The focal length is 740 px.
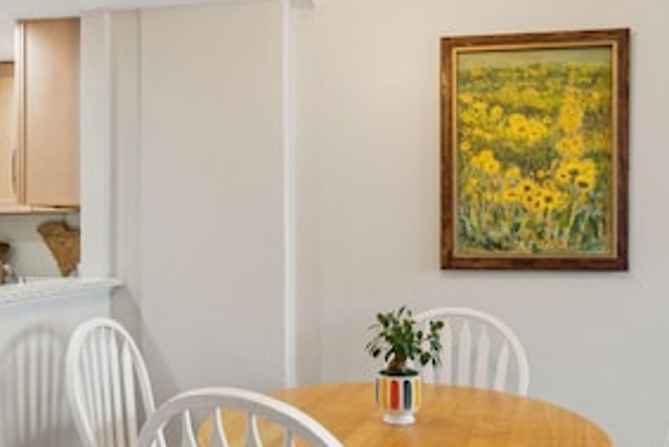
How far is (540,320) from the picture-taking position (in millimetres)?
2747

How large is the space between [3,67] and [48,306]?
190cm

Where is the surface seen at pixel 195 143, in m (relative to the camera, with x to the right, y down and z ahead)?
(-0.53, -0.30, 2.81)

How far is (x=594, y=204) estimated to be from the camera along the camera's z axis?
106 inches

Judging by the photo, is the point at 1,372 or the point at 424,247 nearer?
the point at 1,372

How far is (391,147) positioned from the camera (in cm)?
284

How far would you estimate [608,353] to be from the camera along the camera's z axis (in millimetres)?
2712

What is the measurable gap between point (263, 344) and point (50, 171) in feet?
3.99

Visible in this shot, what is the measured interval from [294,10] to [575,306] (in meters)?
1.53

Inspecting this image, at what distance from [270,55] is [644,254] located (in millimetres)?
1535

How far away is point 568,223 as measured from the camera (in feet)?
8.91

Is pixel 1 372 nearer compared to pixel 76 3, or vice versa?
pixel 1 372

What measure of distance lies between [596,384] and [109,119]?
6.83ft

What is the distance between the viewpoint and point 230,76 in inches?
110

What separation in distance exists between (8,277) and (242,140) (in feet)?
6.53

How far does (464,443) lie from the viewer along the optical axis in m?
1.65

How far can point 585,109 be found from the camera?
2.71 metres

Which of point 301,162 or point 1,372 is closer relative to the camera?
point 1,372

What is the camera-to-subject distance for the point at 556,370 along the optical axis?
273 cm

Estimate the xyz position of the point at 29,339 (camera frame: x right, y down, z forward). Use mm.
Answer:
(-964, 366, 2292)

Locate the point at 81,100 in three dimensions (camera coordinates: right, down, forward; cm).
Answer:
(-100, -48, 291)
